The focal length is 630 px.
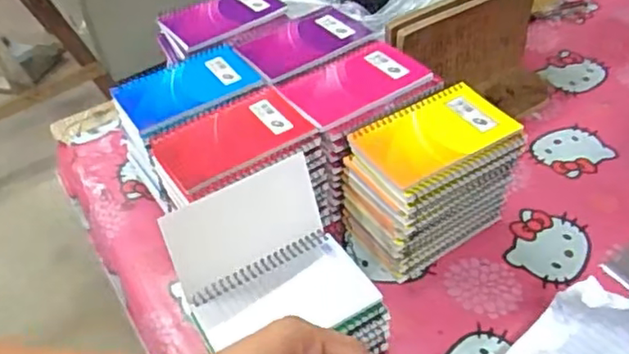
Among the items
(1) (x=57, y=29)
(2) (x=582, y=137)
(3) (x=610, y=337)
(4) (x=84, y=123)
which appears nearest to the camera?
(3) (x=610, y=337)

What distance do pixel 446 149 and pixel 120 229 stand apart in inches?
13.42

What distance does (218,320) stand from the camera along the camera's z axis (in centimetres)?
49.2

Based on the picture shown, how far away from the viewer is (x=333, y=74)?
62.6 centimetres

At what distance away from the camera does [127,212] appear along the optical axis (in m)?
0.661

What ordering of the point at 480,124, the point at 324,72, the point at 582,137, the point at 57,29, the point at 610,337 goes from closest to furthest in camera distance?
1. the point at 610,337
2. the point at 480,124
3. the point at 324,72
4. the point at 582,137
5. the point at 57,29

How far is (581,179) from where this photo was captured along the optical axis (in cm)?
64.9

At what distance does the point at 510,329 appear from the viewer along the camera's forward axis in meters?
0.532

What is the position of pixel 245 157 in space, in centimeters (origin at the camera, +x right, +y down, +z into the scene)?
(-6.0, -1.7, 54.4)

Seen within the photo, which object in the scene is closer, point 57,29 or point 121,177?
point 121,177

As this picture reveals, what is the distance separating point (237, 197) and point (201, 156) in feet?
0.231

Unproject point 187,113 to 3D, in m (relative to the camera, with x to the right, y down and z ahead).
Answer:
(-0.120, -0.060, 0.590)

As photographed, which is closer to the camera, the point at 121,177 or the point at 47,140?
the point at 121,177

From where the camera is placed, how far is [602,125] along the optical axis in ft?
2.311

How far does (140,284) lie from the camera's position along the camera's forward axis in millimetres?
604

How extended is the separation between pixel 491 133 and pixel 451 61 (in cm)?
19.8

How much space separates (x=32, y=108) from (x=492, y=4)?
4.869 ft

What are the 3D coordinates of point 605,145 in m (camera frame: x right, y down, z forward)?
(0.314, -0.034, 0.679)

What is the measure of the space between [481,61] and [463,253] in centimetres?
26.5

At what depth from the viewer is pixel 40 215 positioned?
1.724 metres

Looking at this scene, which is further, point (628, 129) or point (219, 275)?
point (628, 129)

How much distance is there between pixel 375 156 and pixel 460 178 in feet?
0.241

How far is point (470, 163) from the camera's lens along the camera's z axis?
52.7 cm
